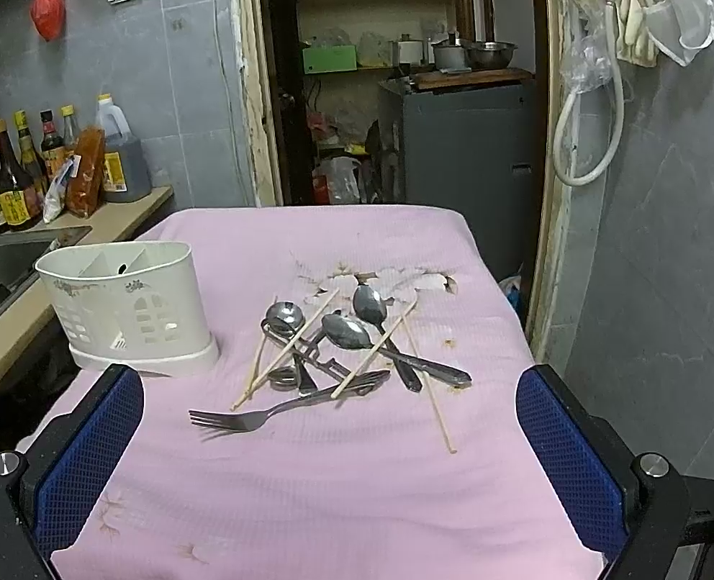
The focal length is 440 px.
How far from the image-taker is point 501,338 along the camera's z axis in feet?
1.478

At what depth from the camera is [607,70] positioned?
2.273 ft

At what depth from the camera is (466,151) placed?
4.261 ft

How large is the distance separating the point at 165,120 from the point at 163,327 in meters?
0.687

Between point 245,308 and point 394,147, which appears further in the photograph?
point 394,147

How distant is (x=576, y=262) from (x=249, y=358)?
93.9cm

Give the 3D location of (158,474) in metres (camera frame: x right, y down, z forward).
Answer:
(-0.155, 0.153, 0.310)

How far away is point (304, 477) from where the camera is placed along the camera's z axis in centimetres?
31.7

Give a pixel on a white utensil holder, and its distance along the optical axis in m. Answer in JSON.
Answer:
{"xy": [129, 308], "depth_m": 0.383}

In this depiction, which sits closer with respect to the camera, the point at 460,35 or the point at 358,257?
the point at 358,257

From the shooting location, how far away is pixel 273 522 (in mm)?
269

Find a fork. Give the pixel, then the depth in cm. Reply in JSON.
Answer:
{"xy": [245, 419], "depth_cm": 36.9}

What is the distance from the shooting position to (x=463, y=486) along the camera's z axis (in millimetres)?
303

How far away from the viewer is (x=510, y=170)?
53.00 inches

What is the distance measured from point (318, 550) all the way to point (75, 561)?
0.539 ft

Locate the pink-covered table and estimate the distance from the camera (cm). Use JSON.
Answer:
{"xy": [337, 513], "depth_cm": 28.6}

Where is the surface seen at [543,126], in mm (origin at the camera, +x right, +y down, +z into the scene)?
(469, -390, 972)

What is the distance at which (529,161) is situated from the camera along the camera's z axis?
1.336 m

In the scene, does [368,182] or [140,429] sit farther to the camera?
[368,182]

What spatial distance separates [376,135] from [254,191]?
3.129 ft
